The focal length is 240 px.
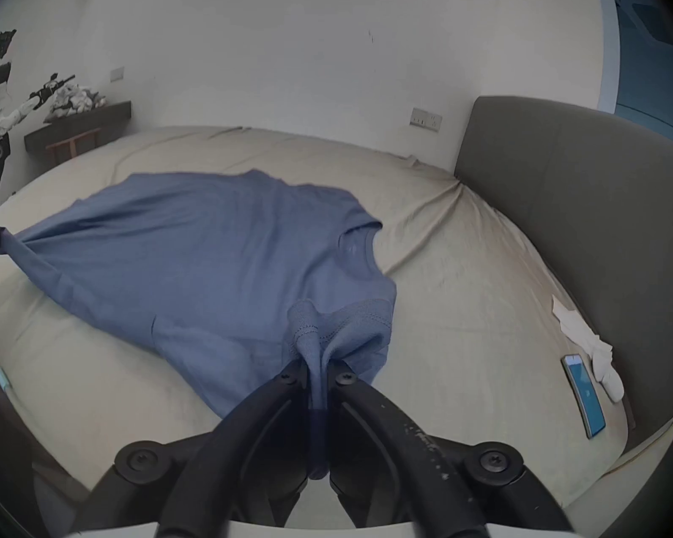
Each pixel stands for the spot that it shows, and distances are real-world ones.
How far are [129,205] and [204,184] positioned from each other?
17.7cm

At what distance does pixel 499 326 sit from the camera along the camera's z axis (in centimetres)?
32.1

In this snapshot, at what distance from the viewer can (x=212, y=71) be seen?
945 millimetres

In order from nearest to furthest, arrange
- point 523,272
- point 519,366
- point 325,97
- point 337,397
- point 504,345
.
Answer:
point 337,397, point 519,366, point 504,345, point 523,272, point 325,97

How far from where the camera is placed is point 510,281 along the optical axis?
427 millimetres

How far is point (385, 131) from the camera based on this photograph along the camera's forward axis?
3.820ft

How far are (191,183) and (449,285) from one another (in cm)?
57.0

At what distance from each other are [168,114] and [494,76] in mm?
2020

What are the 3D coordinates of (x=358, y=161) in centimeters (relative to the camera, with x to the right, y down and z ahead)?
(9.1, -43.3, 90.5)

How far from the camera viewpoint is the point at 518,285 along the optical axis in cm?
42.1

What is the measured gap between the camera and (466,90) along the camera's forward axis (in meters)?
0.951

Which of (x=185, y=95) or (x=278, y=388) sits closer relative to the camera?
(x=278, y=388)

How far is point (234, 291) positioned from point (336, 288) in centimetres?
12.7

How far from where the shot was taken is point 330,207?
487 mm

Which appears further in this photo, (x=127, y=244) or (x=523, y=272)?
(x=523, y=272)

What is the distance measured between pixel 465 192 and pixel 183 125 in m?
1.668

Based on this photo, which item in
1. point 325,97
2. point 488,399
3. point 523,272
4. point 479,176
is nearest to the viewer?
point 488,399

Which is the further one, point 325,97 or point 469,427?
point 325,97

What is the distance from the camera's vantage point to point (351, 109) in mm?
1103

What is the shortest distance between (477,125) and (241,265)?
4.264 ft

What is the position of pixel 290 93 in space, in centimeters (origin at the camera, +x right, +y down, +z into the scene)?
(-24.2, -95.2, 105.4)

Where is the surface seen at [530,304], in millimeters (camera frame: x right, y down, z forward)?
(392, 75, 381)

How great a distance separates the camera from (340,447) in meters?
0.075
